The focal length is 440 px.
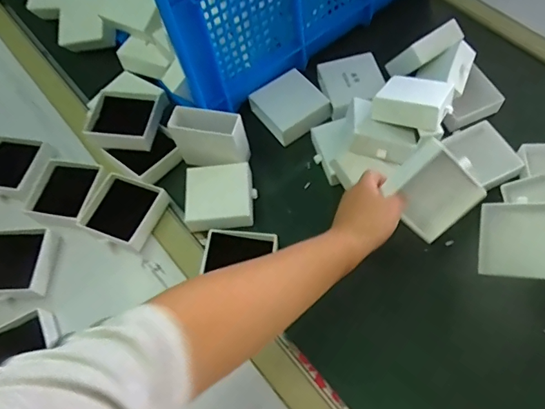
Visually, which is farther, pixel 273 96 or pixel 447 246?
pixel 273 96

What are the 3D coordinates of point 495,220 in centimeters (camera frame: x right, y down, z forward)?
(28.3, 2.0, 53.8)

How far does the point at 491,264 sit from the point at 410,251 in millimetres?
101

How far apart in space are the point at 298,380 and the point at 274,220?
0.222 m

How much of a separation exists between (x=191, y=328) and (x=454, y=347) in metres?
0.353

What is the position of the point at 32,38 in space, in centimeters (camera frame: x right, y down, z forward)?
(-52.5, -36.6, 101.6)

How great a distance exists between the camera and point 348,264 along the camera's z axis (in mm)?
436

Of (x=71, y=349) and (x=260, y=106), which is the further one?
(x=260, y=106)

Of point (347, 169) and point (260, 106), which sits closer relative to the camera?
point (347, 169)

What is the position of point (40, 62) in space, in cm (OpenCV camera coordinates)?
(-52.4, -32.3, 104.6)

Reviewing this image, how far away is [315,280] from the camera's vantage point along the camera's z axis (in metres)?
0.420

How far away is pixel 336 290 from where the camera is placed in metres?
0.574

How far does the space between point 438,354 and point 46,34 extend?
3.204ft

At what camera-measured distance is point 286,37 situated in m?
0.688

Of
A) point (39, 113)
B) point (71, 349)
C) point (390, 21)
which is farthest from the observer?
point (39, 113)

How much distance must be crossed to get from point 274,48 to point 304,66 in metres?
0.078

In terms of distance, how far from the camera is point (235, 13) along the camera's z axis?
1.962 ft

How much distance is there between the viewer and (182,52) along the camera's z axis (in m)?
0.570

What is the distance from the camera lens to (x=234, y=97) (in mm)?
687

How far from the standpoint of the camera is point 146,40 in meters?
0.768

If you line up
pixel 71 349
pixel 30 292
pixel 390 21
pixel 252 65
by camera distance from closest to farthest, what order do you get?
pixel 71 349 → pixel 30 292 → pixel 252 65 → pixel 390 21

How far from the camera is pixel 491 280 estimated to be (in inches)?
21.38

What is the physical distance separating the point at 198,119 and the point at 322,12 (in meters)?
0.271
